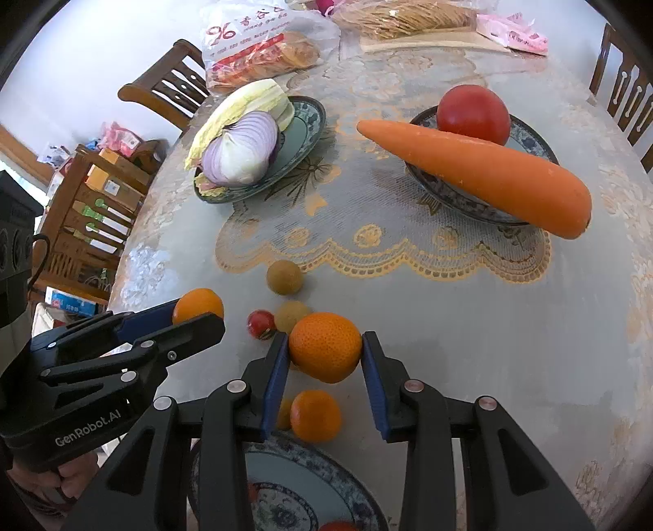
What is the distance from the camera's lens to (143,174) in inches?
48.52

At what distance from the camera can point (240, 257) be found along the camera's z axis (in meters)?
0.221

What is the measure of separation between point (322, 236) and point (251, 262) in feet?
0.224

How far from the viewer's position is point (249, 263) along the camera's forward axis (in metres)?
0.216

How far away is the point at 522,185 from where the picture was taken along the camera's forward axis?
10.6cm

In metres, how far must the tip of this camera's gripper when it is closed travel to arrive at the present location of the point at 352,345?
0.025

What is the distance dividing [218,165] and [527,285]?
0.931ft

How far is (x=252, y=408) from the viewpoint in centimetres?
7.1

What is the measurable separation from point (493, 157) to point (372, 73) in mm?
270

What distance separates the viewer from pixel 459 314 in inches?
5.79

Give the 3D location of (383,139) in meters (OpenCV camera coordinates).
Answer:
(0.042, -0.101, 0.165)

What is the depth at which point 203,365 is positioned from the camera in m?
0.197

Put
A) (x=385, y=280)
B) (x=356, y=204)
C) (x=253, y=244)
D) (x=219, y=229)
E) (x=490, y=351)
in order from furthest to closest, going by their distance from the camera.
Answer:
(x=219, y=229)
(x=253, y=244)
(x=356, y=204)
(x=385, y=280)
(x=490, y=351)

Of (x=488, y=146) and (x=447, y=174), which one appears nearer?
(x=488, y=146)

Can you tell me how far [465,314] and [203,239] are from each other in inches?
10.11

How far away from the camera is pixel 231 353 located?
0.192 m

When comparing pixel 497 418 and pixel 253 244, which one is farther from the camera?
pixel 253 244

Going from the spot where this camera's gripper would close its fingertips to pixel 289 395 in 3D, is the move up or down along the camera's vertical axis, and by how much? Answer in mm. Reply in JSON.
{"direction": "down", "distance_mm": 50}

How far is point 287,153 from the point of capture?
0.243 m

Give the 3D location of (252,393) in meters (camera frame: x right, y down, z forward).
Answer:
(-0.025, 0.041, 0.076)

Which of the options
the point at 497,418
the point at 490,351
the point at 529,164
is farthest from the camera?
the point at 490,351

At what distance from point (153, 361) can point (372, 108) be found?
0.303m

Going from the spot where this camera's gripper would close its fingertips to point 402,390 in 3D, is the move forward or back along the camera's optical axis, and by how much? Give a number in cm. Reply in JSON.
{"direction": "back", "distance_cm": 5.4}

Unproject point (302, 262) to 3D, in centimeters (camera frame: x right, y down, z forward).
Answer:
(-2.0, -1.0, 19.8)

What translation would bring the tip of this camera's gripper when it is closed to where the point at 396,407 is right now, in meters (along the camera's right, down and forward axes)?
(0.021, 0.007, -0.058)

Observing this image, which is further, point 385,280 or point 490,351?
point 385,280

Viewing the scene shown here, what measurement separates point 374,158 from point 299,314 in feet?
0.505
